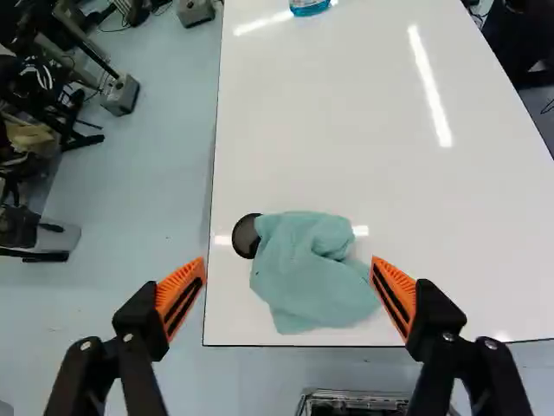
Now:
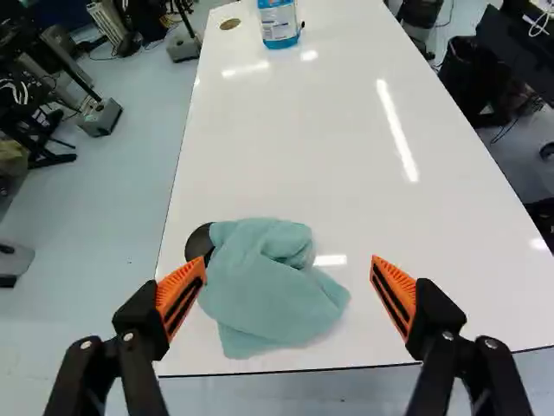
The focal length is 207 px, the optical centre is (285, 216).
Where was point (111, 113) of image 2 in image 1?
[130, 90]
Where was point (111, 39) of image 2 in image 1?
[119, 7]
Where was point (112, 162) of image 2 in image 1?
[138, 141]
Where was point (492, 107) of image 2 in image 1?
[545, 64]
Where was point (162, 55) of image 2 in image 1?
[173, 21]
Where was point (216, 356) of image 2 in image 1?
[269, 331]
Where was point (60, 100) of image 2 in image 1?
[79, 80]
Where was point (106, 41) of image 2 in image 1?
[115, 10]
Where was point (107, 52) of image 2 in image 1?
[117, 22]
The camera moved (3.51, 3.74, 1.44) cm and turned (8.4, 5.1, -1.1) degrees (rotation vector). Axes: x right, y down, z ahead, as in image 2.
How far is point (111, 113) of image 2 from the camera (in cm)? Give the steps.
Match in image 1: (130, 90)
Lens distortion: small
Without the rotation = (130, 90) rotated by (-8.4, -5.1, 1.1) degrees = (115, 118)
Shift in y = 118 - 113 = 5 px, too small to triangulate
Estimated depth ≈ 186.8 cm
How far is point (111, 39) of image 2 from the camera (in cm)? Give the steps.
Match in image 1: (119, 7)
Lens distortion: too large to triangulate
Estimated depth ≈ 257.6 cm
